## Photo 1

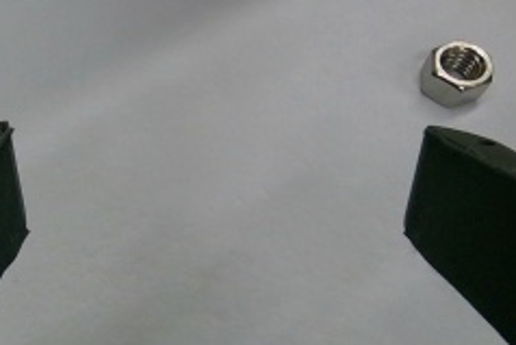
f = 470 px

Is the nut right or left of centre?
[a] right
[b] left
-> [a] right
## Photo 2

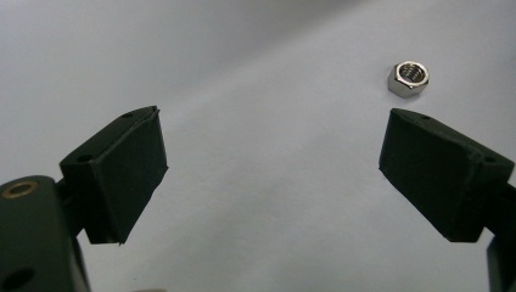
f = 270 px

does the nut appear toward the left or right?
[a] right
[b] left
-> [a] right
